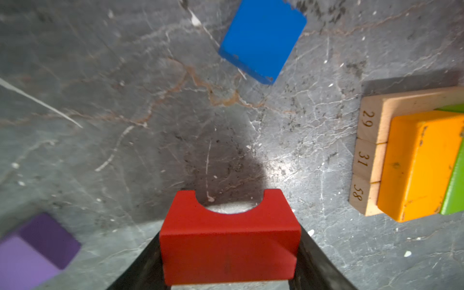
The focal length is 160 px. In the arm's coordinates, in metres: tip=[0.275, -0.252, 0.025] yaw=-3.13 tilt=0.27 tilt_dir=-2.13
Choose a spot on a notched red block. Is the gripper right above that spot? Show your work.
Notched red block: at (229, 226)
Where the gripper would land: (230, 230)
Error right in the image ≈ -0.003 m
Error up in the image ≈ 0.021 m
Image right, in the arm's axes = (cos(yaw), sin(yaw)) = (cos(-3.13), sin(-3.13)) = (-1.000, -0.012)
Image up, in the arm's axes = (-sin(yaw), cos(yaw)) = (0.012, -1.000)
Move = error right × image right + error up × image up = -0.003 × (-1.000, -0.012) + 0.021 × (0.012, -1.000) = (0.003, -0.021) m
Target = tip + move = (0.275, -0.252) + (0.003, -0.021) = (0.278, -0.273) m
Distance to move = √(0.003² + (-0.021)²) = 0.021 m
Lined up (within 0.02 m)? 0.021 ≥ 0.02, so no
